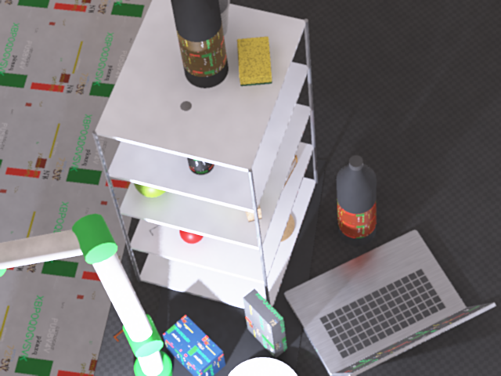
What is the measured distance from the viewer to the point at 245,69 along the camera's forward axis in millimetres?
2890

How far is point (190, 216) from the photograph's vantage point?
3.132m

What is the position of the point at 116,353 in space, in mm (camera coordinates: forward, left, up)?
(3346, 304, -375)

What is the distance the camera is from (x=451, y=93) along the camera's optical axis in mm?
3632

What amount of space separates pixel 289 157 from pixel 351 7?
0.738 meters

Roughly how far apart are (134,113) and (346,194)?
1.918ft

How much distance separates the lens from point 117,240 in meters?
4.252

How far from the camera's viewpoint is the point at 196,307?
3.387m

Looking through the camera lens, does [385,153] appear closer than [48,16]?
Yes

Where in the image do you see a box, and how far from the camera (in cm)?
(264, 323), 318.7 cm

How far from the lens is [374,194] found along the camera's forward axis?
10.760 feet

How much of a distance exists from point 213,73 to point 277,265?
0.692 metres

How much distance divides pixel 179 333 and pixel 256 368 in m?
0.187

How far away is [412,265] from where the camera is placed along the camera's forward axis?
133.37 inches

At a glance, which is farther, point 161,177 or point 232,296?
point 232,296

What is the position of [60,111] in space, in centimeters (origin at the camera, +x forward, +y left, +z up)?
(448.9, 57.6, 23.2)

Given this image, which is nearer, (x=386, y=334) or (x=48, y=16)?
(x=386, y=334)

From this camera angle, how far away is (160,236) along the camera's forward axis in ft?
10.812

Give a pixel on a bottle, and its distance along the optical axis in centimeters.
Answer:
(356,202), 326.0 centimeters
